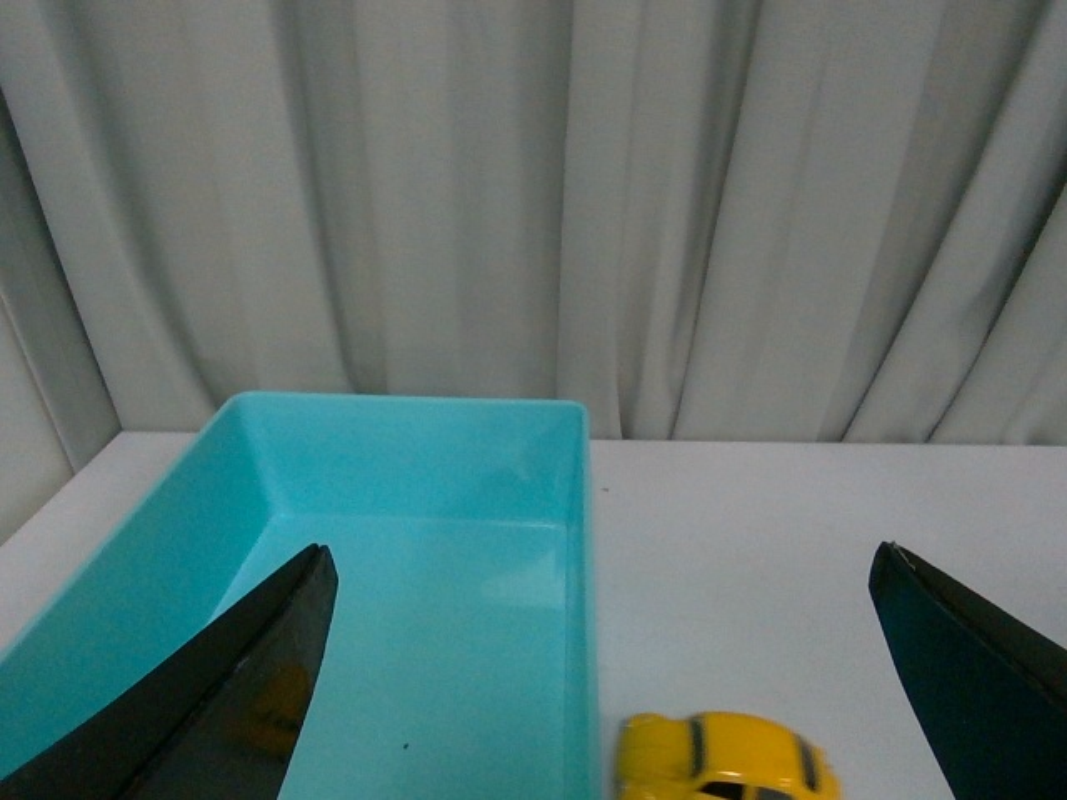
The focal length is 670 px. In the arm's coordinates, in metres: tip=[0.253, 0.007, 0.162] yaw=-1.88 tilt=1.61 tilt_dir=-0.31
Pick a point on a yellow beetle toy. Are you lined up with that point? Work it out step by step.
Yellow beetle toy: pixel (722, 759)
Going straight down, the gripper lands: below the picture
Error right in the picture: about 0.081 m
Error up in the picture: about 0.110 m
Picture right, in the arm's axes = (cos(yaw), sin(yaw)) = (cos(-1.88), sin(-1.88)) = (-0.304, -0.953)
Picture up, in the arm's axes = (-sin(yaw), cos(yaw)) = (0.953, -0.304)
Move = error right * picture right + error up * picture up = 0.081 * (-0.304, -0.953) + 0.110 * (0.953, -0.304) = (0.080, -0.111) m
Target = tip + move = (0.253, 0.007) + (0.080, -0.111) = (0.333, -0.104) m
Distance to move = sqrt(0.080^2 + (-0.111)^2) = 0.137 m
Lined up (within 0.02 m)? 0.137 >= 0.02, so no
